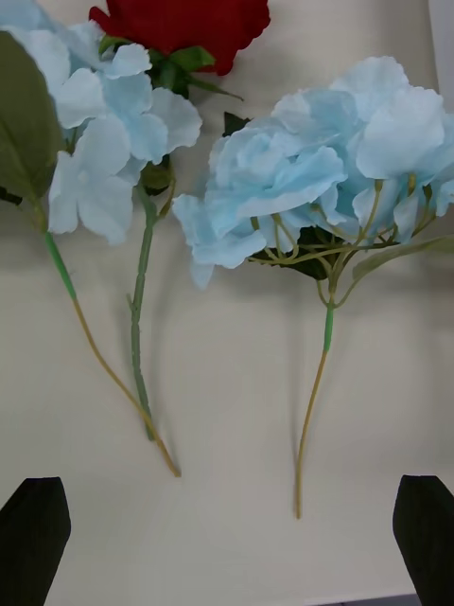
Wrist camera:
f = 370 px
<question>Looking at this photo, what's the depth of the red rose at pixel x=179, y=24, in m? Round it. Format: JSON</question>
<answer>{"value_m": 0.17}</answer>
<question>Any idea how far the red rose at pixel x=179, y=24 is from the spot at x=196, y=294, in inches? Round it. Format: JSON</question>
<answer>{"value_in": 6}</answer>
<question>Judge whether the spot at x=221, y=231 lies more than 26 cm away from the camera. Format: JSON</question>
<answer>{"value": false}</answer>
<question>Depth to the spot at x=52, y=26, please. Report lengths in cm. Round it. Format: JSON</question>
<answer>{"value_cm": 16}</answer>
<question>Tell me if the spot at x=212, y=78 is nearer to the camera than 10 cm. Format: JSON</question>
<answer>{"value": false}</answer>
